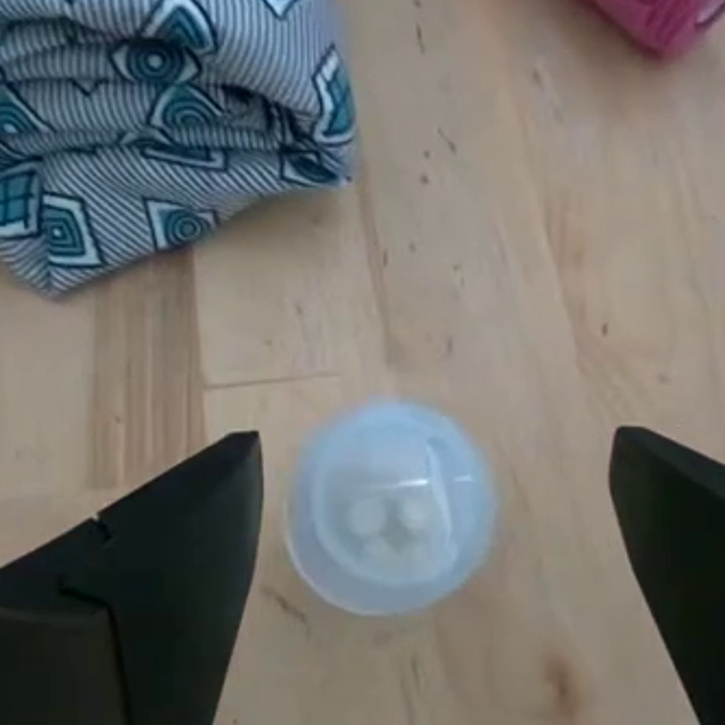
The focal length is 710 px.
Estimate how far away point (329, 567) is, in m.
0.101
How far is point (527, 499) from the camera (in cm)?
16.5
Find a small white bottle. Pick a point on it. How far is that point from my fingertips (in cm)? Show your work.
Where the fingertips would meet: at (435, 460), depth ≈ 10.9 cm
Small white bottle: at (390, 506), depth ≈ 10.5 cm
Forward = object depth − fingertip depth = 10.5 − 10.9 = -0.4 cm
Right of the fingertips ≈ -0.7 cm
Down from the fingertips ≈ 0.6 cm
Total distance = √(forward² + right² + down²) = √((-0.4)² + (-0.7)² + 0.6²) = 1.0 cm
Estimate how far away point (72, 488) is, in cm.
15.7
